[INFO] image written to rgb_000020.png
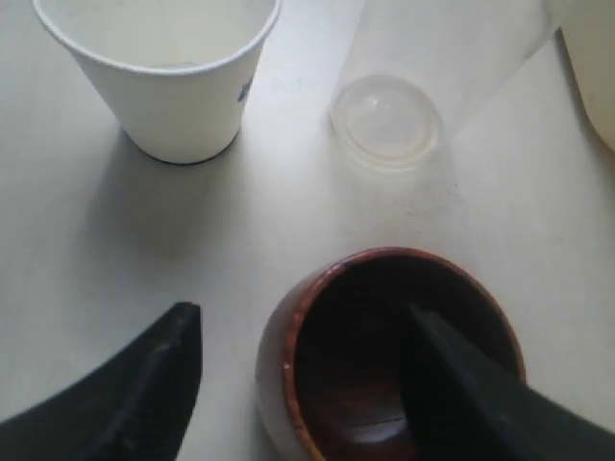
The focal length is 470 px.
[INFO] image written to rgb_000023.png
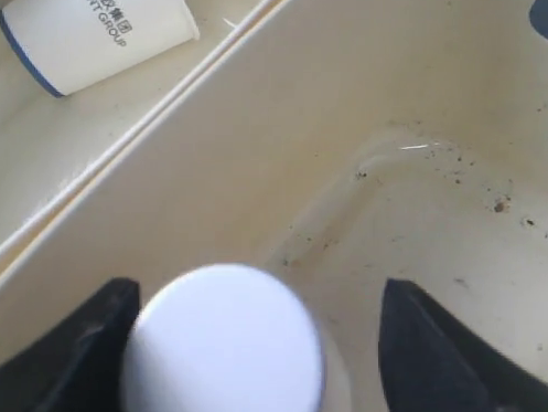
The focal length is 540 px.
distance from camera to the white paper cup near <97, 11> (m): 0.266
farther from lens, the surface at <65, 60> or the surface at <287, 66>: surface at <65, 60>
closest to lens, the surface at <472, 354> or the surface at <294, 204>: surface at <472, 354>
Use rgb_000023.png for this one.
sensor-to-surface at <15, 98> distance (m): 0.307
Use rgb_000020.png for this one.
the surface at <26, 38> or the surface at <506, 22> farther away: surface at <26, 38>
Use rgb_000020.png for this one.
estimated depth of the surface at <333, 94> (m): 0.236
